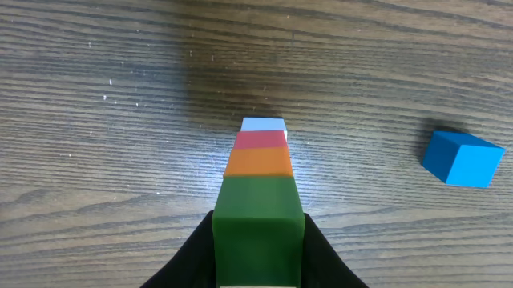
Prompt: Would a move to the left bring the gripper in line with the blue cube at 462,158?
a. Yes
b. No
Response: b

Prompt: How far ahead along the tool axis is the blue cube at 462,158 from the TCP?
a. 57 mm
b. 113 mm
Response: a

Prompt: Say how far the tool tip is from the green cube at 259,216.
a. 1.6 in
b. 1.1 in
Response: b

